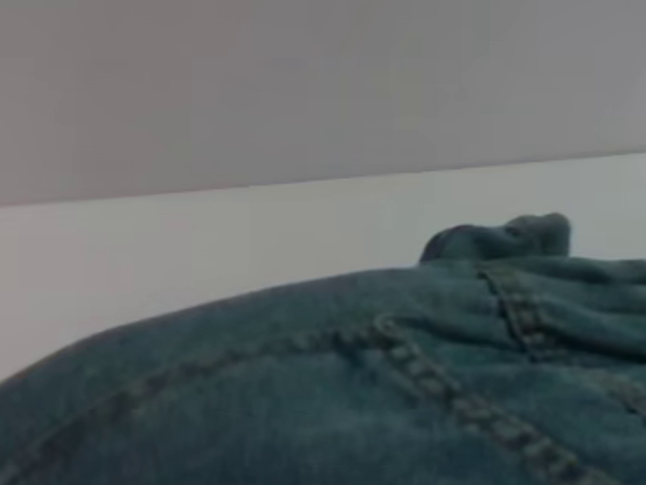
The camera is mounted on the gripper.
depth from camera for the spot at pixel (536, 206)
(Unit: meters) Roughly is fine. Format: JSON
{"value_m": 0.50}

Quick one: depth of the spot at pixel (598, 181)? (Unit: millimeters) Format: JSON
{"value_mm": 541}

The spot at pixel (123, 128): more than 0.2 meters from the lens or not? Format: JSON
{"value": true}

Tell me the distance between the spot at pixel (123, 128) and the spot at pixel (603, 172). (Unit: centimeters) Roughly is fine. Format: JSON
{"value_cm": 25}

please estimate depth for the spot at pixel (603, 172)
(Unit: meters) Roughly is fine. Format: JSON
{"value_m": 0.55}

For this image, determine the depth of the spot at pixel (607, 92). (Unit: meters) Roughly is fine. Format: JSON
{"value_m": 0.55}

